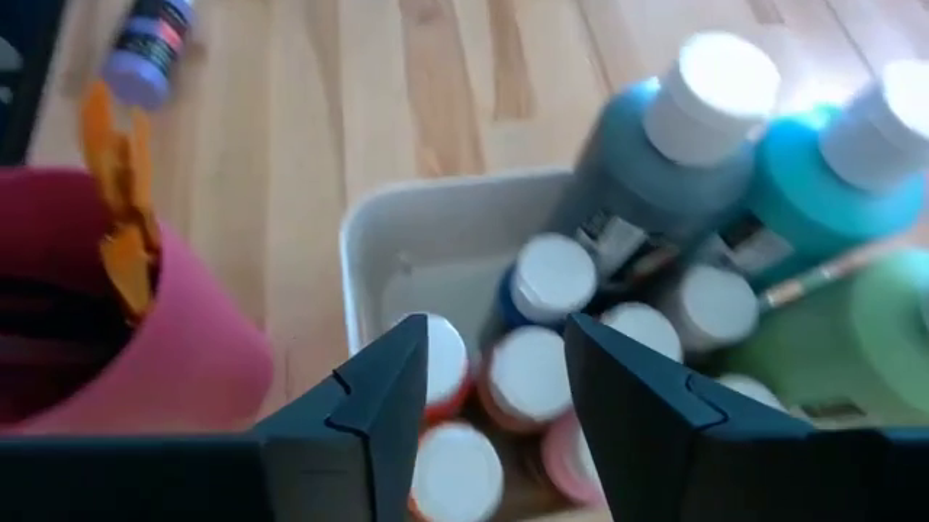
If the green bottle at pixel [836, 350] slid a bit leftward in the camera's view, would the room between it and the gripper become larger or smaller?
Smaller
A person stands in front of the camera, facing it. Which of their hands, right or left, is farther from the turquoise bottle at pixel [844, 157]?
Right
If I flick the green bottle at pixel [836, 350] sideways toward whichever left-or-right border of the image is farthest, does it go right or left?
Left
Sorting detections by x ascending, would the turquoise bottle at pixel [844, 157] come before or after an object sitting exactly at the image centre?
After
